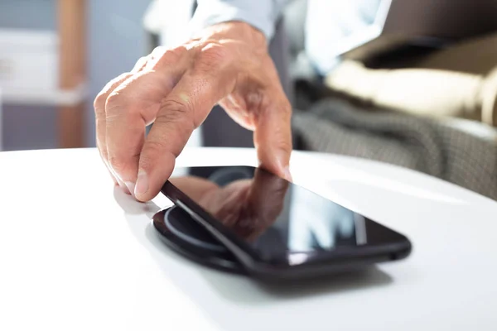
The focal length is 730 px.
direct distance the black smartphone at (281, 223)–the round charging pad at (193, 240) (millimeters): 44
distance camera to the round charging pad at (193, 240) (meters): 0.351
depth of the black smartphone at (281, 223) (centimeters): 35.8
